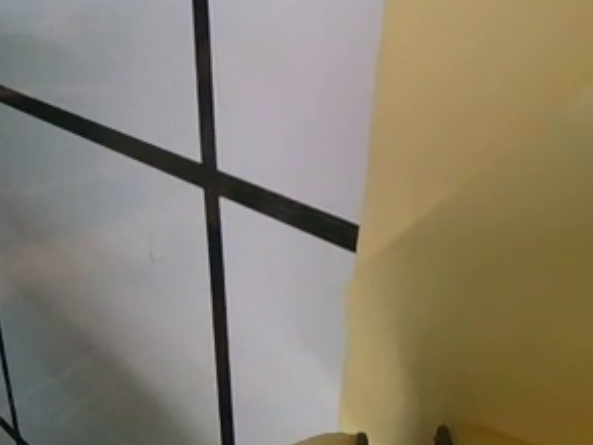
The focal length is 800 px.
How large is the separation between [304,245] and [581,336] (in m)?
0.042

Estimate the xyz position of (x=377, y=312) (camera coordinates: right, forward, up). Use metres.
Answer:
(0.010, 0.098, -0.011)

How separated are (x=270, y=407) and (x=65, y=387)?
0.081 m

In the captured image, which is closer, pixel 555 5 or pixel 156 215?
pixel 555 5

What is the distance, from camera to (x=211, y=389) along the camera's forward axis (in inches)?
5.43

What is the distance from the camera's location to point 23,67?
0.161m

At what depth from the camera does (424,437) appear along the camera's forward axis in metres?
0.097

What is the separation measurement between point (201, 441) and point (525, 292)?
0.084m

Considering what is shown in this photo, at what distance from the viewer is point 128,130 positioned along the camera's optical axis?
13.6 cm

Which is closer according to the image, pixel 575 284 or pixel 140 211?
pixel 575 284

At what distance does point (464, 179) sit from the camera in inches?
3.22

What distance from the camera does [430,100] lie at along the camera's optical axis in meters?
0.083

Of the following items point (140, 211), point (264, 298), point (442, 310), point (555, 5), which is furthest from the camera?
point (140, 211)

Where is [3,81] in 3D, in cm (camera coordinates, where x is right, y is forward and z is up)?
(-6.0, 17.1, 2.9)

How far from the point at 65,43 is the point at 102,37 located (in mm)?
14

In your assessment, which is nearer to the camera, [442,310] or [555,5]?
[555,5]

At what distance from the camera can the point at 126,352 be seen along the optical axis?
16.0 cm

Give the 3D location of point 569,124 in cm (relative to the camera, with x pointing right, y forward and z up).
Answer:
(2.5, 7.0, 0.9)

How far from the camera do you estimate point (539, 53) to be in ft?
0.232

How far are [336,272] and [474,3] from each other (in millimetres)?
41

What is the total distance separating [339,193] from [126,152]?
0.172ft

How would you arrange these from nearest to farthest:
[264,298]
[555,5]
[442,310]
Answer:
[555,5] < [442,310] < [264,298]

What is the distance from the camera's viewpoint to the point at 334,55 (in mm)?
93
